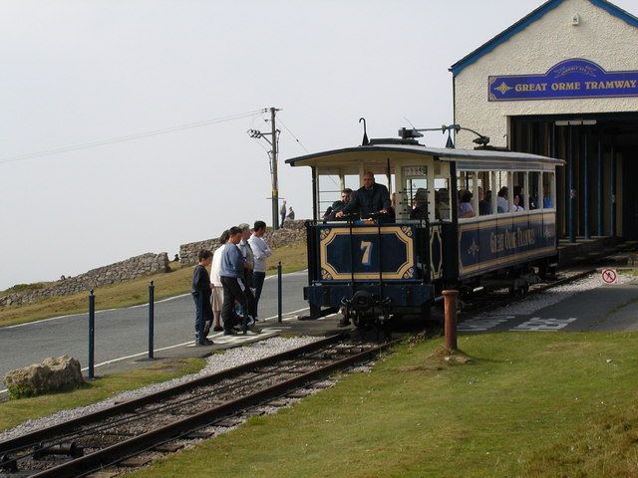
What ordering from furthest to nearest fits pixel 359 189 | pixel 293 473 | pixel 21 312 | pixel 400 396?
pixel 21 312 > pixel 359 189 > pixel 400 396 > pixel 293 473

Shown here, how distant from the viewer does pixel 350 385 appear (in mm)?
13609

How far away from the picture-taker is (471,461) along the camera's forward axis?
29.3ft

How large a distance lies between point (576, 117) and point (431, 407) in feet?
77.3

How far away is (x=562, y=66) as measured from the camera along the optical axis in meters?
32.7

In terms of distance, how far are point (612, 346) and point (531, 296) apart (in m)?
8.70

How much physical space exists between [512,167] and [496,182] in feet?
4.28

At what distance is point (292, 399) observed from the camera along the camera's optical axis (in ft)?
42.6

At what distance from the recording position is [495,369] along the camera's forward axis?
45.8 feet

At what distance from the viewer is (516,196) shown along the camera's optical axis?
76.1 feet

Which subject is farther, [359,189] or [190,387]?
[359,189]

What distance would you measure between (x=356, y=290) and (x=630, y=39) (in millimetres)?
17272

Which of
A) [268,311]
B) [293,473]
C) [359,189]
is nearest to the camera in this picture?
[293,473]

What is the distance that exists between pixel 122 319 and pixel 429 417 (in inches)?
541

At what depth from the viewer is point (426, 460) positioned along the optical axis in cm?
907

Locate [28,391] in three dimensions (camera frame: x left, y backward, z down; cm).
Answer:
(327, -1356, 172)

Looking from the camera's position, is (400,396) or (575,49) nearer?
(400,396)

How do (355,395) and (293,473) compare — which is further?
(355,395)

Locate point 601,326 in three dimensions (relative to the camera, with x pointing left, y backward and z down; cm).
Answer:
(-417, -1777, 129)

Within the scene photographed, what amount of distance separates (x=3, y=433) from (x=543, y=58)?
954 inches

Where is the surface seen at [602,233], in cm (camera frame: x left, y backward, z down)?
(-1038, -4406, -20)

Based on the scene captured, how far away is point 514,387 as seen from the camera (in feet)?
40.9

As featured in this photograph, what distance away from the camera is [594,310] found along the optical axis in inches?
794
